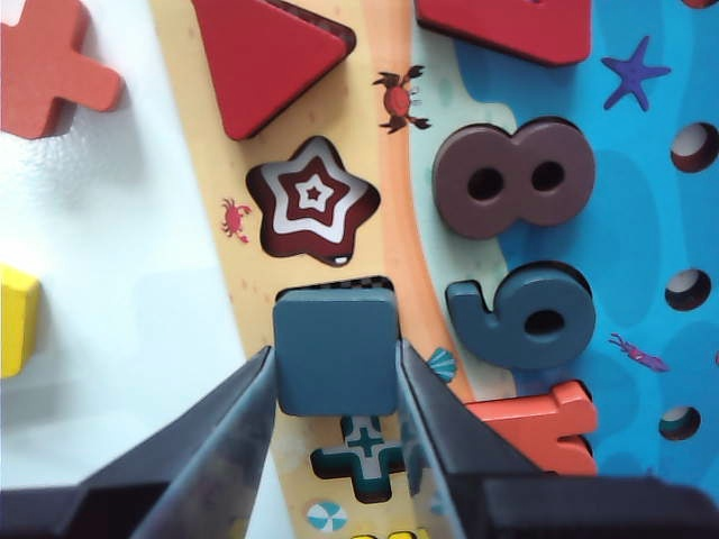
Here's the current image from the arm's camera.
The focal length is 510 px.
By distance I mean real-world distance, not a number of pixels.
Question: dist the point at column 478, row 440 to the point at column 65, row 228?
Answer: roughly 5.0 inches

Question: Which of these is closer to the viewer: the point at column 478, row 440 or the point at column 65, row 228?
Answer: the point at column 478, row 440

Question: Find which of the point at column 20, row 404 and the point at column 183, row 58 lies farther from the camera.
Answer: the point at column 20, row 404

